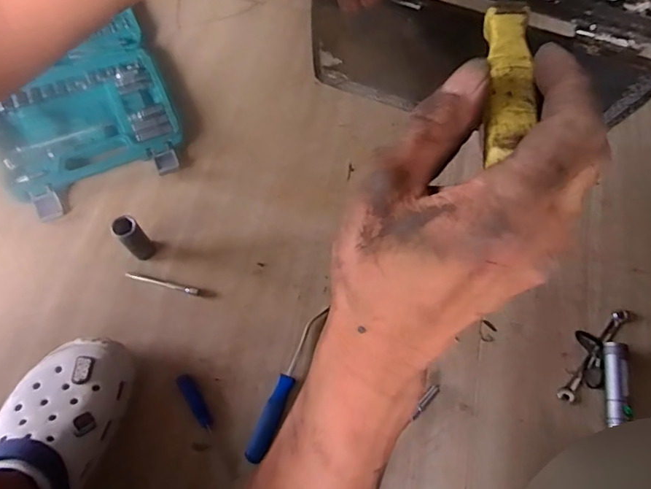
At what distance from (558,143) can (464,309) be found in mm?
70

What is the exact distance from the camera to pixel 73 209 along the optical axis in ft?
2.136

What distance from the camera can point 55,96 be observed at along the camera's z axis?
0.704 metres

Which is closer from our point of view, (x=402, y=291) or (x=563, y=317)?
(x=402, y=291)

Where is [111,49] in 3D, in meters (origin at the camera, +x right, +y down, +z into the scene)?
(-0.318, -0.289, 0.727)

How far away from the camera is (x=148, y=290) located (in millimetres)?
617

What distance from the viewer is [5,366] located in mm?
574

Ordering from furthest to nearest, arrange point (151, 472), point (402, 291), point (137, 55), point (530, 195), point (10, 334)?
point (137, 55) > point (10, 334) > point (151, 472) > point (402, 291) > point (530, 195)

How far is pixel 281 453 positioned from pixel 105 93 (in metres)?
0.650

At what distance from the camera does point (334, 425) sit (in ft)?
0.651

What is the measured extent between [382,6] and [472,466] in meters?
0.478

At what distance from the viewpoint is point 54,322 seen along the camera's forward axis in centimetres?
59.7

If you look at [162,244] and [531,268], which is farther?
[162,244]

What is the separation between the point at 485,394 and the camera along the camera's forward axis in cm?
57.0

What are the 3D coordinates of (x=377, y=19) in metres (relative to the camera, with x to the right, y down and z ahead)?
(0.036, -0.156, 0.331)

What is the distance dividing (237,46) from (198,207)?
11.59 inches

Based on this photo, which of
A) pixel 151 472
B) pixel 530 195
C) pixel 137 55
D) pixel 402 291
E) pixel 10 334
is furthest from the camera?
pixel 137 55

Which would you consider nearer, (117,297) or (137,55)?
(117,297)

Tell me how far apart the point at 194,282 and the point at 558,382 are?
18.45 inches

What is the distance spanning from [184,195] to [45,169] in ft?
0.593

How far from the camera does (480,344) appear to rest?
0.595m

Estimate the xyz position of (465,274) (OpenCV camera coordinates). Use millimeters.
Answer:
(51, 11, 171)

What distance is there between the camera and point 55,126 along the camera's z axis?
685 millimetres
